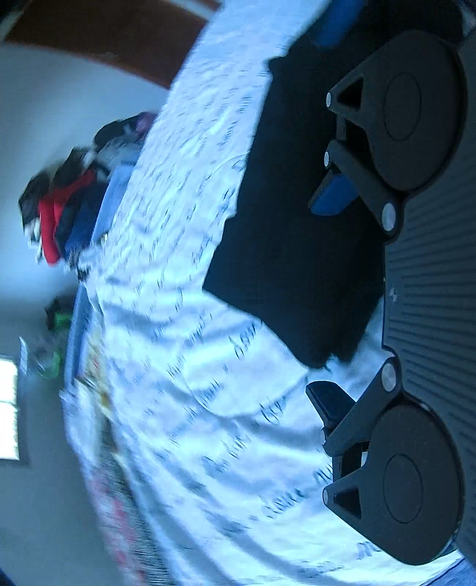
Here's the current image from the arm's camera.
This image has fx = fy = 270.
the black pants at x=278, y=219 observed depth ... 224 mm
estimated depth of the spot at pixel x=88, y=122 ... 1866 mm
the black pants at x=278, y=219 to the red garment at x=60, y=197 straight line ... 1954 mm
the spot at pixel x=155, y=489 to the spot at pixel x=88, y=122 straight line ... 2825 mm
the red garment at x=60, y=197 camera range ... 1507 mm
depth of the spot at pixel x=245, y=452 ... 214 mm
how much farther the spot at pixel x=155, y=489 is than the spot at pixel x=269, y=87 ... 64 mm
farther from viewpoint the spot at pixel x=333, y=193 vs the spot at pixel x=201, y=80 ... the spot at pixel x=201, y=80
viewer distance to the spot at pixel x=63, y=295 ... 2654 mm
